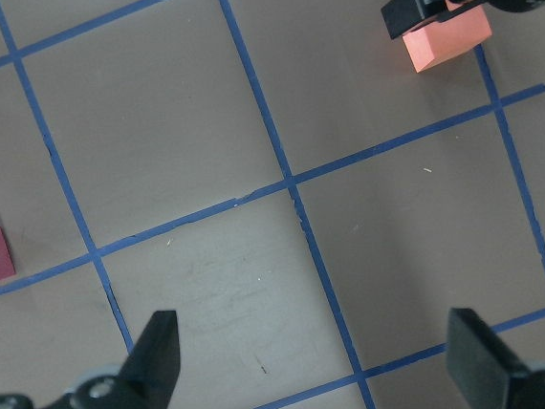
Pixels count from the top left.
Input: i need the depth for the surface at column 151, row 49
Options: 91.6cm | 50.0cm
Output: 50.0cm
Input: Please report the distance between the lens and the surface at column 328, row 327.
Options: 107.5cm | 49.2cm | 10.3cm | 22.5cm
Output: 49.2cm
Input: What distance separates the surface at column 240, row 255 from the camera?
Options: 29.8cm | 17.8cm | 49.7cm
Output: 49.7cm
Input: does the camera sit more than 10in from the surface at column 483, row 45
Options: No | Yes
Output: Yes
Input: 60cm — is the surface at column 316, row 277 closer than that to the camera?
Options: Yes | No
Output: Yes
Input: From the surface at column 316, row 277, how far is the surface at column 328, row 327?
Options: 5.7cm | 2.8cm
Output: 5.7cm
